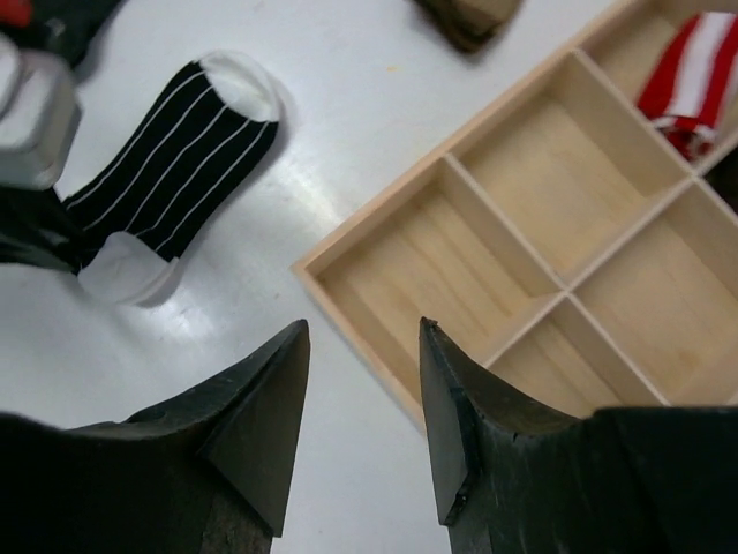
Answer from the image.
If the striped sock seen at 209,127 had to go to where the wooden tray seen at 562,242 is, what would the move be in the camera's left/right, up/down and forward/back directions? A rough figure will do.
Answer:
right 242 mm, down 79 mm, forward 3 mm
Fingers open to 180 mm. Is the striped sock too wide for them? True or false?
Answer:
false
